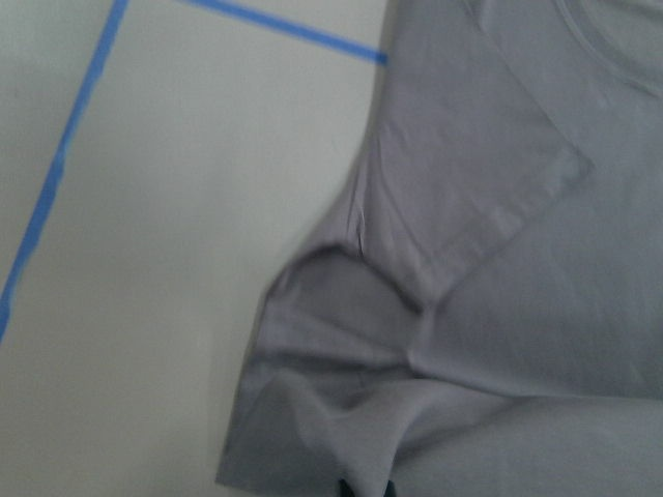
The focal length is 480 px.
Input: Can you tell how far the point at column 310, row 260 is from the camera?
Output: About 12.8 in
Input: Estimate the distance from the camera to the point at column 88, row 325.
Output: About 11.9 in
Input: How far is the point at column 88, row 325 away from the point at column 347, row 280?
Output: About 6.6 in
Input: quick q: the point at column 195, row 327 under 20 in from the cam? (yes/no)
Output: Yes
